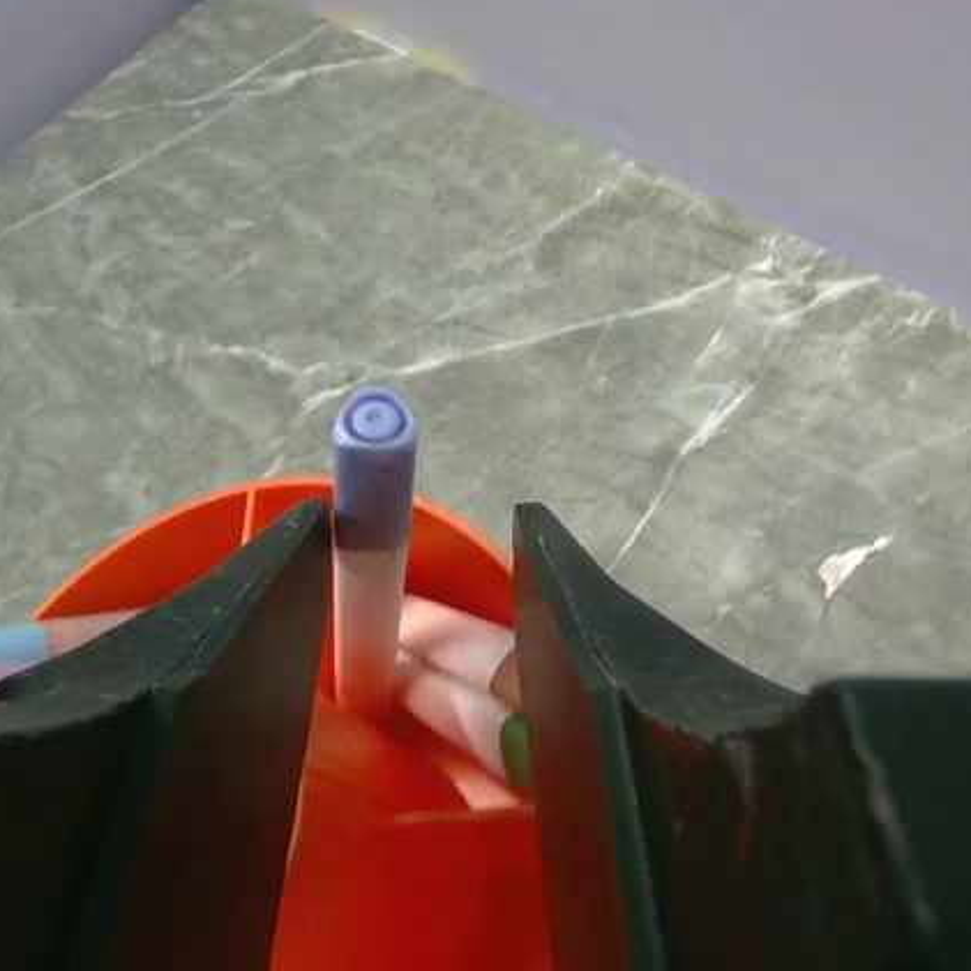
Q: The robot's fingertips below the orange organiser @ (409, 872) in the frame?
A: No.
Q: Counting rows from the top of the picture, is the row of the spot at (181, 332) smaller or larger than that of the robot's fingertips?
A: Smaller.
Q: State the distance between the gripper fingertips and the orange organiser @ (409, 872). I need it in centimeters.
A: roughly 5.8 centimeters
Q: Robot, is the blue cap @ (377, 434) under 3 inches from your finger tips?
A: Yes.
